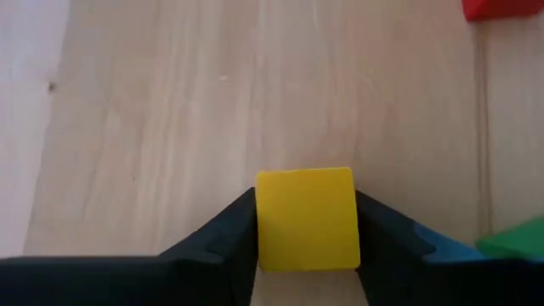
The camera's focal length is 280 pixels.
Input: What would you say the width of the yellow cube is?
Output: 0.030 m
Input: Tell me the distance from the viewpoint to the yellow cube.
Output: 0.082 m
